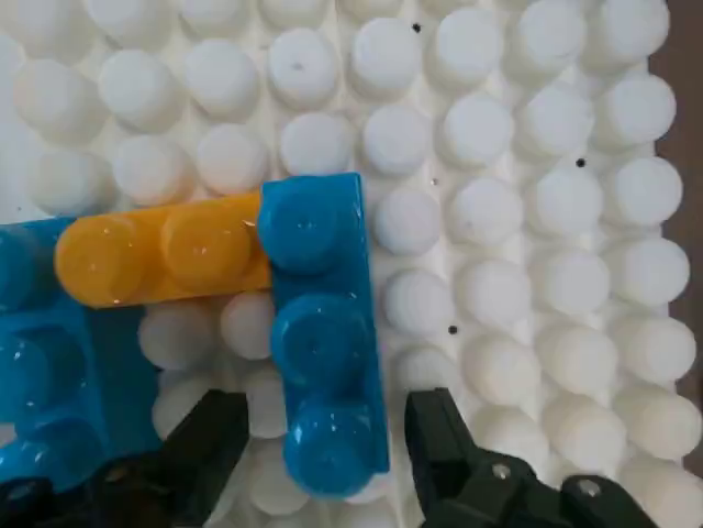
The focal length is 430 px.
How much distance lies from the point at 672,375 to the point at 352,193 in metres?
0.148

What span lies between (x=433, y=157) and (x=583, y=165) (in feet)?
0.224

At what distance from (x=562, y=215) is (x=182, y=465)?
0.153 m

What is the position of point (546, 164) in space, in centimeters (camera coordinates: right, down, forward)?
(7.6, -4.1, 16.8)

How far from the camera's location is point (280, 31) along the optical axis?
0.542 ft

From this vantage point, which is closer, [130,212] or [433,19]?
[130,212]

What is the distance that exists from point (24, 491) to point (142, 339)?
0.251 ft

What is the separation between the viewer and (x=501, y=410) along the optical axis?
17.0 centimetres

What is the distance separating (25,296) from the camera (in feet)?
0.400

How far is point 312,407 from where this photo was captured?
0.120 metres

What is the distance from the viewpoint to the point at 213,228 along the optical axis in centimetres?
12.0

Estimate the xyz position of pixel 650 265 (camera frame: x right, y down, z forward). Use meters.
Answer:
(0.116, -0.001, 0.165)

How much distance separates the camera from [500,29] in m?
0.166

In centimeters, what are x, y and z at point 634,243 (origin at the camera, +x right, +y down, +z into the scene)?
(11.1, -1.0, 16.7)

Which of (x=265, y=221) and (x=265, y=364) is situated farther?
(x=265, y=364)

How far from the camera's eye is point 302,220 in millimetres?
112

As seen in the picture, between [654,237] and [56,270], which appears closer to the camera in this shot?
[56,270]

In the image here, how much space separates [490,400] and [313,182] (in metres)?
0.112

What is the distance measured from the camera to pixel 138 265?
0.125 metres

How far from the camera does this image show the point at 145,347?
16.1 cm

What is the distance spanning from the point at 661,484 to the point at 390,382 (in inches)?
4.64
